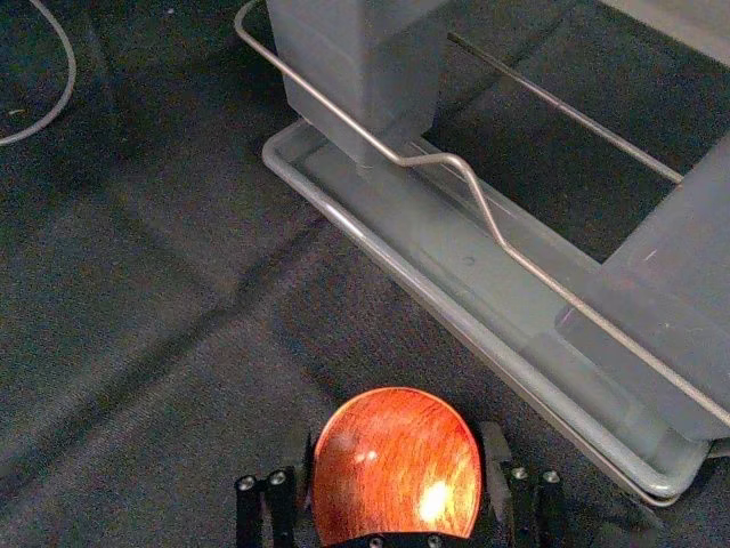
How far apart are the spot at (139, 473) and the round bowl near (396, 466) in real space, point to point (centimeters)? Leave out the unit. 10.4
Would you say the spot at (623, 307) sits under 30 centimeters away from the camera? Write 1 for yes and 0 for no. 1
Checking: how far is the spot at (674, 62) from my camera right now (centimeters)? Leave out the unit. 29.1
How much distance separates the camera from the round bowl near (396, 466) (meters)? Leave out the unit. 0.166
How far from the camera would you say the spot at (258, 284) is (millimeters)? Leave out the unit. 215
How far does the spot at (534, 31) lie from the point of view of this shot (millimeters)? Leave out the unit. 308
